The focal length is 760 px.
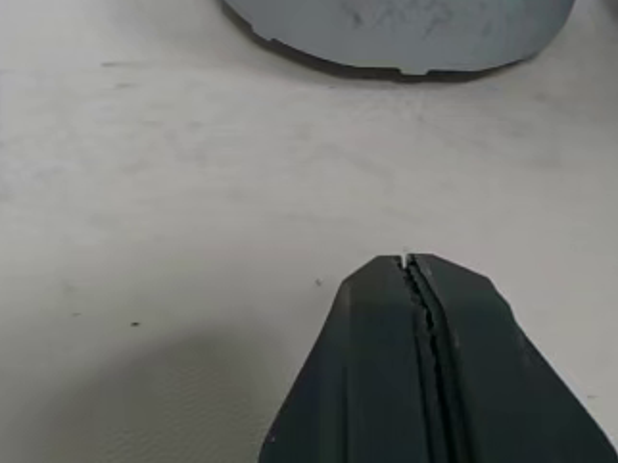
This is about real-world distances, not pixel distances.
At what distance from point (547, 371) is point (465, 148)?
0.313ft

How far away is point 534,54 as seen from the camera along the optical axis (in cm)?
18.5

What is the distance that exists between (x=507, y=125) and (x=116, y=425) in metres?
0.103

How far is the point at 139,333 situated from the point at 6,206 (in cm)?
3.9

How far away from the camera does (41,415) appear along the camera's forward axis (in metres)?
0.117

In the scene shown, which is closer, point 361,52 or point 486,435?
point 486,435

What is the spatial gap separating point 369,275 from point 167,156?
2.84 inches

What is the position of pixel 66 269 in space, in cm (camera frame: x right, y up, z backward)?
(-4.2, -0.7, -13.4)

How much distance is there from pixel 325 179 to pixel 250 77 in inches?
1.40

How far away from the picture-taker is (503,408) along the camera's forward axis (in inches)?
2.61

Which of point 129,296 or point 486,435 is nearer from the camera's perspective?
point 486,435

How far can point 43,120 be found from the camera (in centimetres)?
15.9

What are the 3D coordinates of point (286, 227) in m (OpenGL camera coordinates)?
(-0.004, 0.001, -0.144)

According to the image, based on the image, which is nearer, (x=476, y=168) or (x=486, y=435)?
(x=486, y=435)

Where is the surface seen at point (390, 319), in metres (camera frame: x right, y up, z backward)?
(0.008, -0.009, -0.079)

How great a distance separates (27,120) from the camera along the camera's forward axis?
159 mm

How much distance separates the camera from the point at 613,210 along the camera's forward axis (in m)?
0.152

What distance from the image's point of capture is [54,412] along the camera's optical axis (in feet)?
0.384

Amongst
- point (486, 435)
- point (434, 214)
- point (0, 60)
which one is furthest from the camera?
point (0, 60)

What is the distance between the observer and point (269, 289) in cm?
13.4

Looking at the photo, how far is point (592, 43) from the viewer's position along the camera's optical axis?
19.0cm

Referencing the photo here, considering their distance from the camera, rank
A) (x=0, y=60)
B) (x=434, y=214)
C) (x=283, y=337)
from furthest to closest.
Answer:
(x=0, y=60)
(x=434, y=214)
(x=283, y=337)
